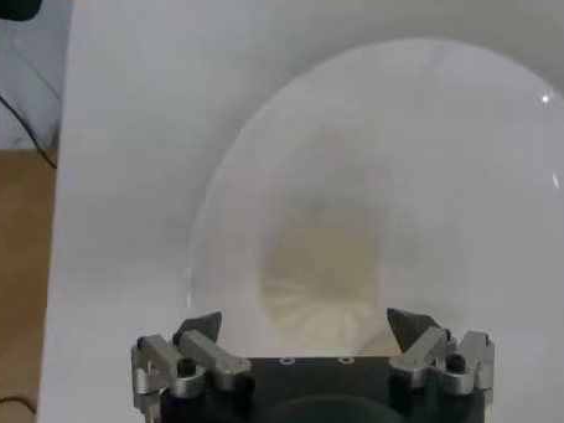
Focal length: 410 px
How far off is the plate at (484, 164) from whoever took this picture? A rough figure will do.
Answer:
About 29 cm.
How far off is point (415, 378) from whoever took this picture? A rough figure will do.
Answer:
About 14 cm.
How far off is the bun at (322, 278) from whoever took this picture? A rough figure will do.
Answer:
About 27 cm.
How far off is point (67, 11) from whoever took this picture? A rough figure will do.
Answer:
About 71 cm.
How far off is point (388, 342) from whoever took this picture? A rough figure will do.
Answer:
About 28 cm.
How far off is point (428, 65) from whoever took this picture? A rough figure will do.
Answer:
About 26 cm.
